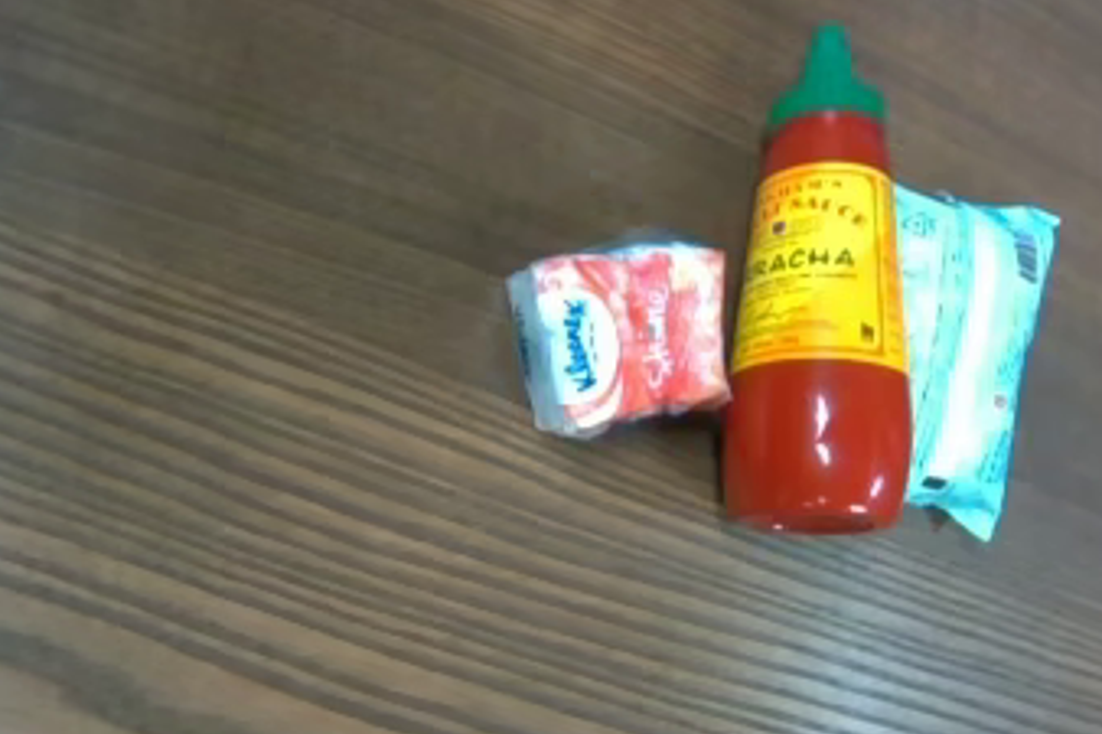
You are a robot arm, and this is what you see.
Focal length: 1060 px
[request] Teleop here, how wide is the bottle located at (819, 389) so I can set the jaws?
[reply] 1.9 inches
